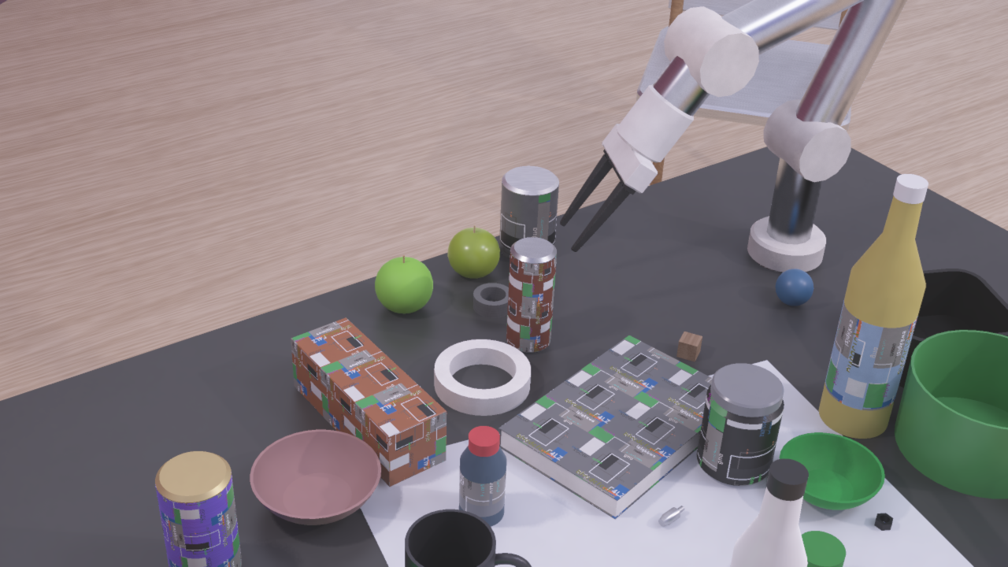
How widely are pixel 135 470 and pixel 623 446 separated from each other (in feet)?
1.654

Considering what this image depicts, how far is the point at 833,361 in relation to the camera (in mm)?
1330

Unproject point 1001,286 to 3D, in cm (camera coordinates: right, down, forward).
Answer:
(65.3, 0.4, 161.2)

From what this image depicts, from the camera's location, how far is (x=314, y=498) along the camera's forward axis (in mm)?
1233

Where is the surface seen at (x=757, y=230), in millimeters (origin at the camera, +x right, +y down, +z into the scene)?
(339, -71, 1640)

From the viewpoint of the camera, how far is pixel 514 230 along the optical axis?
1588 mm

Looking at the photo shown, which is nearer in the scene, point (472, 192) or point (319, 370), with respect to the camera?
point (319, 370)

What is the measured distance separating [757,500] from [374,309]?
0.528 m

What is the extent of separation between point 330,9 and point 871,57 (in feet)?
9.440

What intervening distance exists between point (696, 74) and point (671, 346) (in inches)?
12.87

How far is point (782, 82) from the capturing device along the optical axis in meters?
2.632

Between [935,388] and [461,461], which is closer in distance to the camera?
[461,461]

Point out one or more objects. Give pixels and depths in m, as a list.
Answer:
- nut (886,522): 1.228 m

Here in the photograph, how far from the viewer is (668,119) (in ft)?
4.589

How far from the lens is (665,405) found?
1340 mm

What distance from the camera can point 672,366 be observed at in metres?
1.398

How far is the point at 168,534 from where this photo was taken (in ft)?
3.597

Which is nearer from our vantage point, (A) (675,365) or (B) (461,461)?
(B) (461,461)
